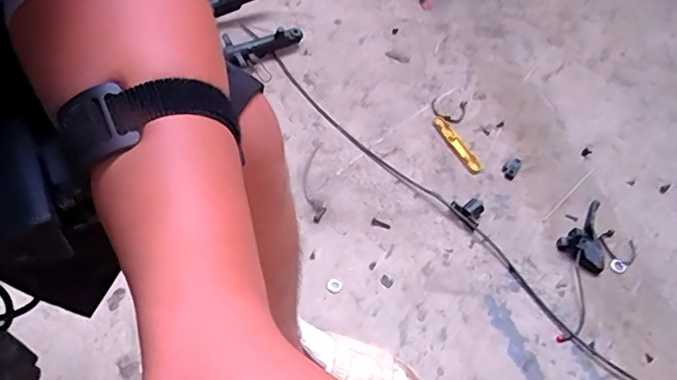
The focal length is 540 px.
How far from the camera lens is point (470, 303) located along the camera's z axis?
87.6cm

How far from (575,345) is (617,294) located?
0.143 metres

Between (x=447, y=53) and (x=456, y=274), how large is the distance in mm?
584

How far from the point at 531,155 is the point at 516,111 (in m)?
0.177

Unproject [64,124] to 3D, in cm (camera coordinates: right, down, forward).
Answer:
(-12.4, -3.0, 24.4)

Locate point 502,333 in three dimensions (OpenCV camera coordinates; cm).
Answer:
(25.8, 22.6, 84.9)

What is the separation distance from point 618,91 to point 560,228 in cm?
43.1

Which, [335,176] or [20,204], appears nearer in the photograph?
[20,204]

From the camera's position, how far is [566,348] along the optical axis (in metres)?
0.842

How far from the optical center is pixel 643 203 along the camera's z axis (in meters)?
1.046

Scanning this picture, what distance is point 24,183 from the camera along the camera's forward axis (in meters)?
0.245

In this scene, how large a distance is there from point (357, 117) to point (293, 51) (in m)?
0.218

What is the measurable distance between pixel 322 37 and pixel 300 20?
0.084m

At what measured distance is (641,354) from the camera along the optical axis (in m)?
0.850

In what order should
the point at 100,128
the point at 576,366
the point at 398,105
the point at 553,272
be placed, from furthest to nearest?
the point at 398,105
the point at 553,272
the point at 576,366
the point at 100,128

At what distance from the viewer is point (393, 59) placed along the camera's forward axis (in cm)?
120.7

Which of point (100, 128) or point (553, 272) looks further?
point (553, 272)

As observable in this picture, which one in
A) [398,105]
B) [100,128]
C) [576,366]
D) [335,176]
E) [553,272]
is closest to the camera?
[100,128]

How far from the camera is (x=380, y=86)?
3.793ft

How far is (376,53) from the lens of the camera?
1238mm

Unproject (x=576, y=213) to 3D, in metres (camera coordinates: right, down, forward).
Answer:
(0.435, 0.043, 0.991)

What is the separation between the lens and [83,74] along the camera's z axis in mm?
258
